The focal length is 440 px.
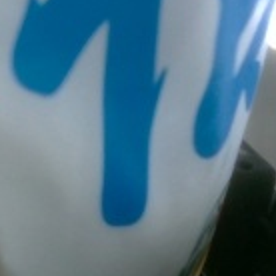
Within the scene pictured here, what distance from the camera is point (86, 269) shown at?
67mm

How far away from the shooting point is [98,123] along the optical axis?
0.057 metres

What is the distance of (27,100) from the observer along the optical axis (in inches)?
2.01

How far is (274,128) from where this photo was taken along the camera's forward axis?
4.875 feet

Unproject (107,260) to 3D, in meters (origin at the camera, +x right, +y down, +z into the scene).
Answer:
(-0.005, 0.018, 0.067)

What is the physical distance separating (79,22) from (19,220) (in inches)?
1.10

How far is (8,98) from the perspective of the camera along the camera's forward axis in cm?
5.0

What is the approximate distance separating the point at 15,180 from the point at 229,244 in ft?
0.145

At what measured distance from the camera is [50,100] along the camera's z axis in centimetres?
5.2

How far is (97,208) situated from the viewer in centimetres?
6.2

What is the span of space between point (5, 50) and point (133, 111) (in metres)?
0.019

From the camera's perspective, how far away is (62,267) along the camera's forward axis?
0.065m

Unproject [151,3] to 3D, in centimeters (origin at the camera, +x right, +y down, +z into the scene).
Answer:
(0.1, -1.6, 5.3)

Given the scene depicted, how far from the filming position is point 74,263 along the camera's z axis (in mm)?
65

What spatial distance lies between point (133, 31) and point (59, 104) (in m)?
0.013

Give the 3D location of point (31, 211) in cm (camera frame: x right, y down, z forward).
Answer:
(-1.5, 1.0, 5.9)
